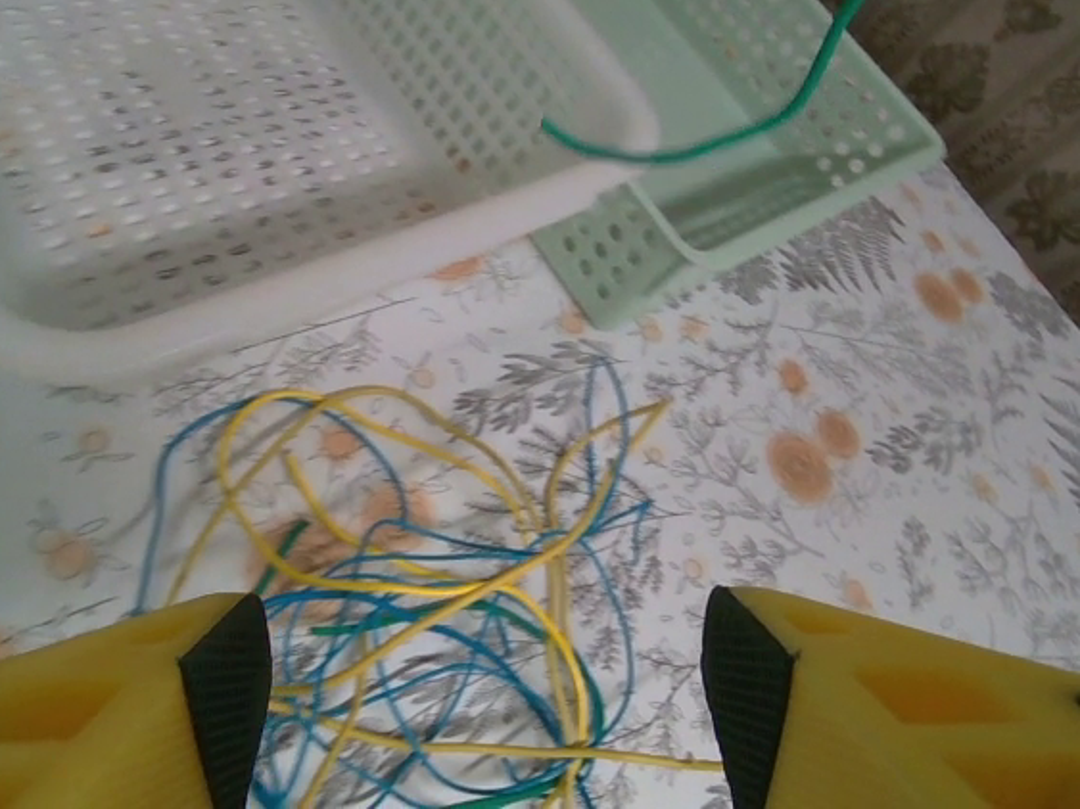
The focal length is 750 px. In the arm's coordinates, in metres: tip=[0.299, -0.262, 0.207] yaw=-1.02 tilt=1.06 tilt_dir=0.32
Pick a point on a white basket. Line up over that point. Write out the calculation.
White basket: pixel (169, 123)
Spot straight below the gripper: (270, 746)
Offset right in the picture ≈ -0.081 m
Offset up in the picture ≈ 0.250 m
Picture right, in the arm's axes = (cos(yaw), sin(yaw)) = (cos(-1.02), sin(-1.02)) = (0.523, -0.852)
Picture up, in the arm's axes = (-sin(yaw), cos(yaw)) = (0.852, 0.523)
Move = offset right × picture right + offset up × picture up = -0.081 × (0.523, -0.852) + 0.250 × (0.852, 0.523) = (0.171, 0.200) m
Target = tip + move = (0.299, -0.262) + (0.171, 0.200) = (0.470, -0.062) m
Length of the move = √(0.171² + 0.200²) = 0.263 m
Already lined up (within 0.02 m)? 0.263 ≥ 0.02, so no
